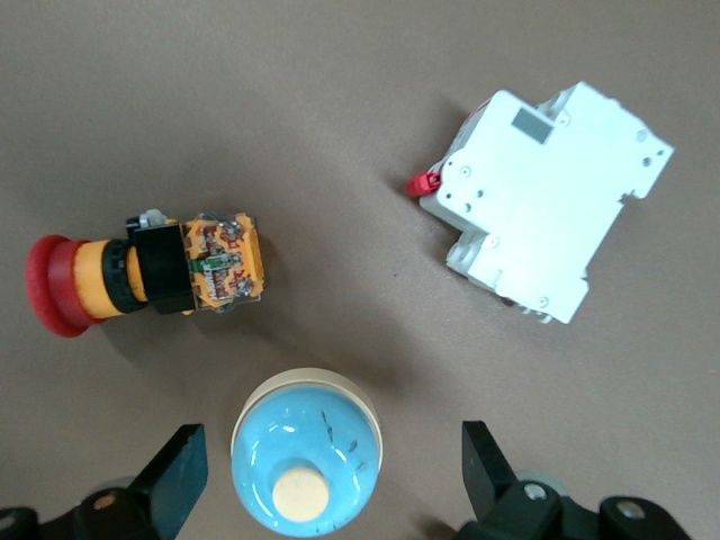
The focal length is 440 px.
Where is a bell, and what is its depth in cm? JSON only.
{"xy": [306, 461], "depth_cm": 15.5}
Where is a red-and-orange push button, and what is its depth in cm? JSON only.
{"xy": [141, 272], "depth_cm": 15.2}
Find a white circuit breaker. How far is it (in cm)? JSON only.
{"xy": [548, 199], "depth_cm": 15.2}
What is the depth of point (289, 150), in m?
0.18
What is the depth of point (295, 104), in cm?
17.8
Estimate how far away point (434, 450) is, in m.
0.20
